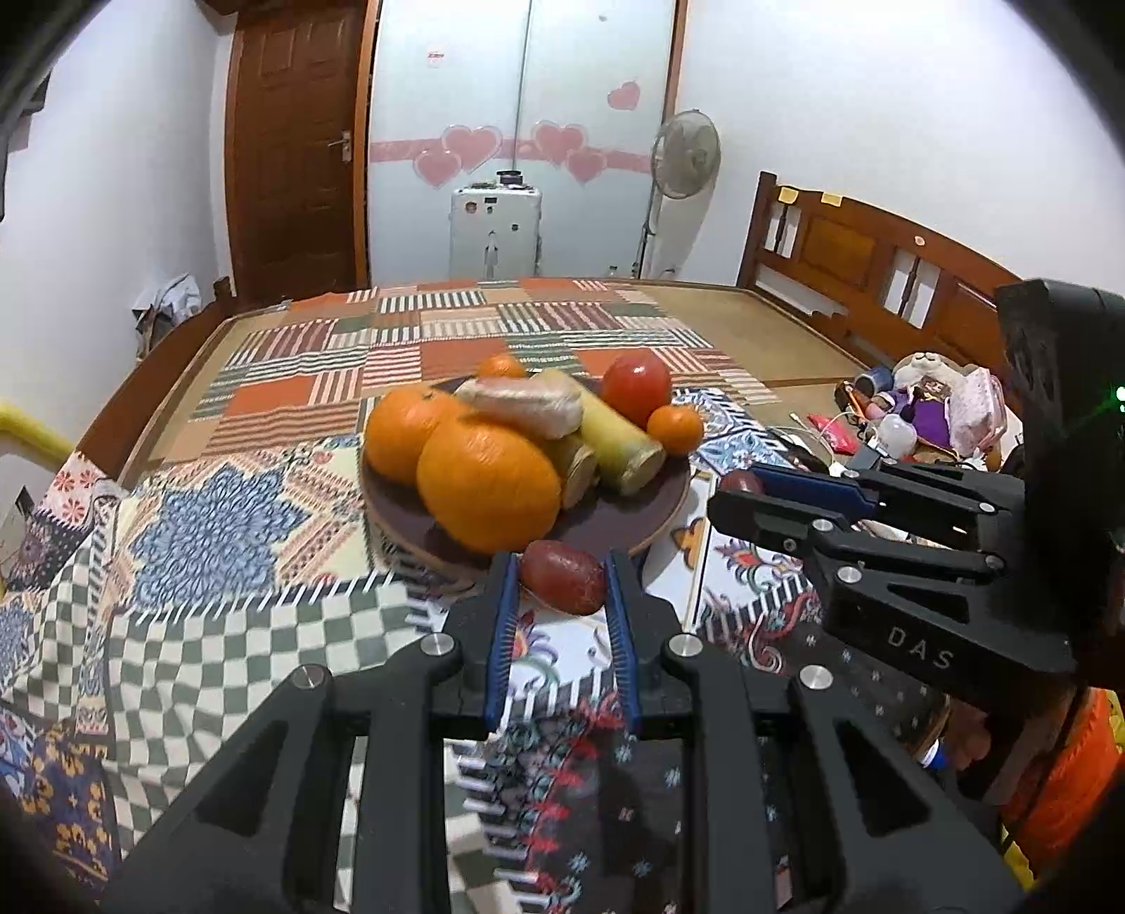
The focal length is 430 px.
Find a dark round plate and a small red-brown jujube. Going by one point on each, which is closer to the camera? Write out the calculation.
Dark round plate: pixel (633, 524), depth ≈ 22.0 cm
Small red-brown jujube: pixel (562, 580), depth ≈ 11.3 cm
Compare the depths: 11.3 < 22.0
Answer: small red-brown jujube
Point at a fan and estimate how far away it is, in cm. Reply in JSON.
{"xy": [686, 154], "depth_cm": 142.0}
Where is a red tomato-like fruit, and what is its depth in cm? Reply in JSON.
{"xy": [635, 387], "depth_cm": 26.1}
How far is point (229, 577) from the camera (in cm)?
17.8
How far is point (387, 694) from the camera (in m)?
0.062
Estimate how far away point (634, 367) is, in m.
0.266
